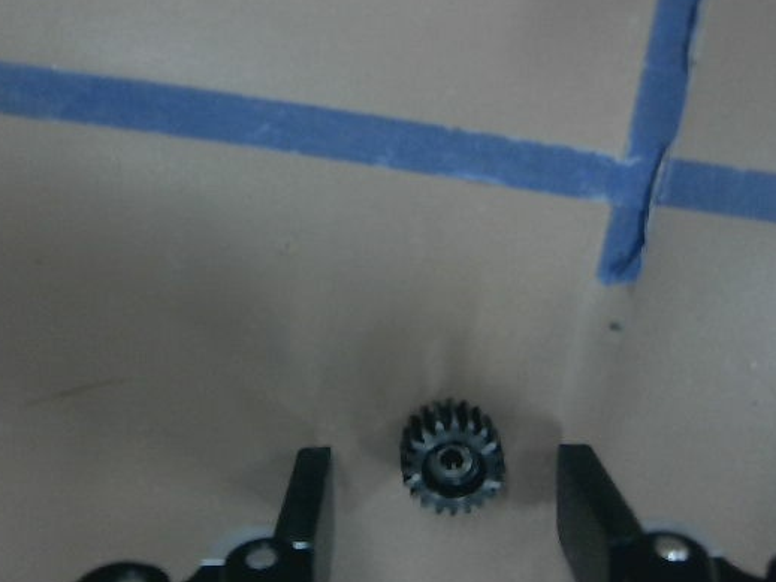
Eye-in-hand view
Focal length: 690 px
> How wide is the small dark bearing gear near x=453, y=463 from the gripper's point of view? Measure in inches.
0.9 inches
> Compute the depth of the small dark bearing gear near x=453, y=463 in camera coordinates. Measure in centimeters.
15.0 centimeters
